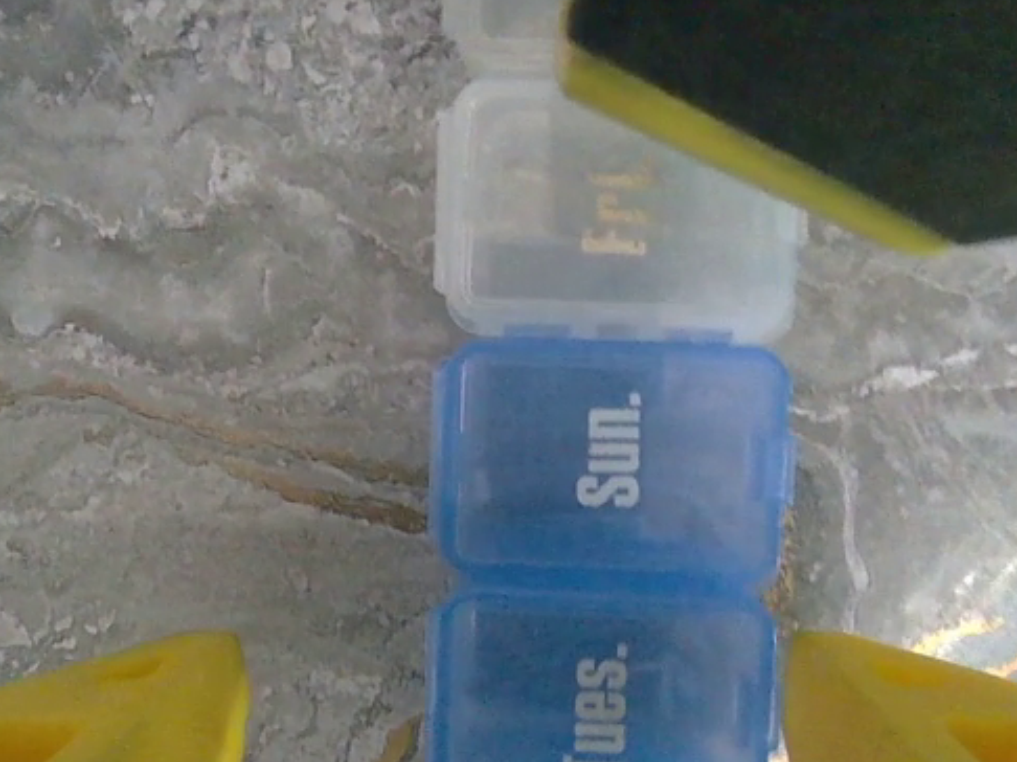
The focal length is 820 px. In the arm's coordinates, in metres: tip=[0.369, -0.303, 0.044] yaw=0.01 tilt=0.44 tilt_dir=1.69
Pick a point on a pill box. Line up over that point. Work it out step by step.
Pill box: pixel (582, 708)
Where the gripper would land: (513, 678)
Offset right in the image ≈ 0.008 m
Offset up in the image ≈ -0.003 m
Image right, in the arm's axes = (cos(yaw), sin(yaw)) = (cos(0.01), sin(0.01)) = (1.000, 0.010)
Image up, in the arm's axes = (-sin(yaw), cos(yaw)) = (-0.010, 1.000)
Move = offset right · image right + offset up · image up = 0.008 · (1.000, 0.010) + (-0.003) · (-0.010, 1.000) = (0.008, -0.003) m
Goal = tip + move = (0.369, -0.303) + (0.008, -0.003) = (0.377, -0.306) m
Length of the move = √(0.008² + (-0.003)²) = 0.009 m
Lined up already (within 0.02 m)? 0.009 < 0.02, so yes
